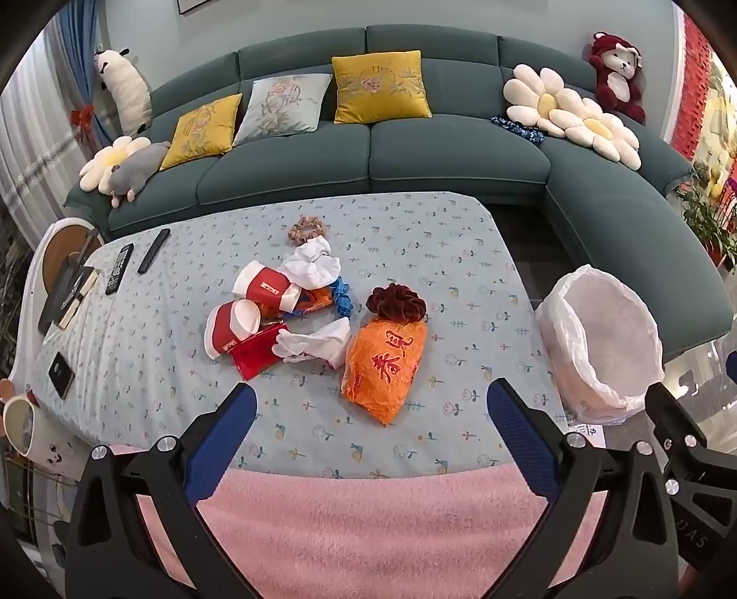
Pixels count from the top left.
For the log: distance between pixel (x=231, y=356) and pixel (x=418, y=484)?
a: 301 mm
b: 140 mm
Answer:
a: 301 mm
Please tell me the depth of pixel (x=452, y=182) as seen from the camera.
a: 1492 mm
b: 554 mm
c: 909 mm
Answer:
c: 909 mm
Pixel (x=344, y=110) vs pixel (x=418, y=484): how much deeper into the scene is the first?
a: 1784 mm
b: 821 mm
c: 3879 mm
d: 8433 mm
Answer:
b: 821 mm
